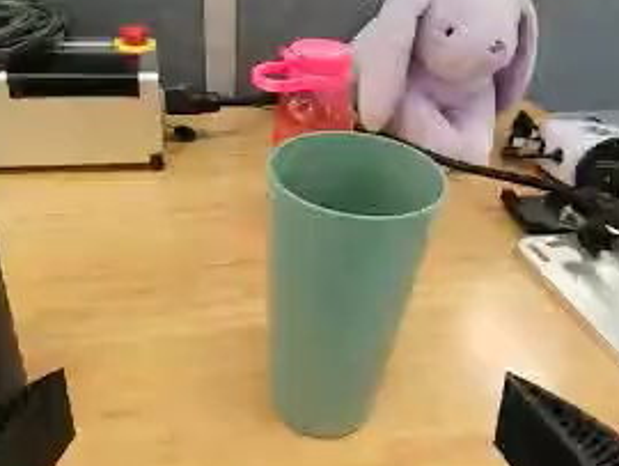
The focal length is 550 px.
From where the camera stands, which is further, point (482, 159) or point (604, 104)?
point (604, 104)

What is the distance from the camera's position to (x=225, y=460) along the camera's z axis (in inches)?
11.99

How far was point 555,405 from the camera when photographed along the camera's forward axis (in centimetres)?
15.6

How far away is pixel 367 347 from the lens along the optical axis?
0.280 metres

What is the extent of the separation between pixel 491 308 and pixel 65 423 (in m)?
0.348

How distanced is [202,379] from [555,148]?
1.551 feet

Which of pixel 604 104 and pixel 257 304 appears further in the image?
pixel 604 104

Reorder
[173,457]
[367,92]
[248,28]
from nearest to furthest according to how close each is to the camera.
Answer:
[173,457] → [367,92] → [248,28]

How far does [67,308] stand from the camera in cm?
39.1

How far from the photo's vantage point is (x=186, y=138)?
24.97 inches

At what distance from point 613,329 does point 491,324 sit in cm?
9.0

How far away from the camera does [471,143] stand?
2.062 ft

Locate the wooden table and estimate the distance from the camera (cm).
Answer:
(140, 377), 34.7 cm

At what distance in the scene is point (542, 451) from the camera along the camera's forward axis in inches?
6.09

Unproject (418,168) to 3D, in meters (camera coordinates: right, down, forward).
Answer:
(0.054, -0.032, 0.279)

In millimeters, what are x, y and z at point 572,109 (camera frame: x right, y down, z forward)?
(443, -208, 959)

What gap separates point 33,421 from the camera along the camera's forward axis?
0.151 metres

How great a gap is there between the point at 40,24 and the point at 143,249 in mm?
263
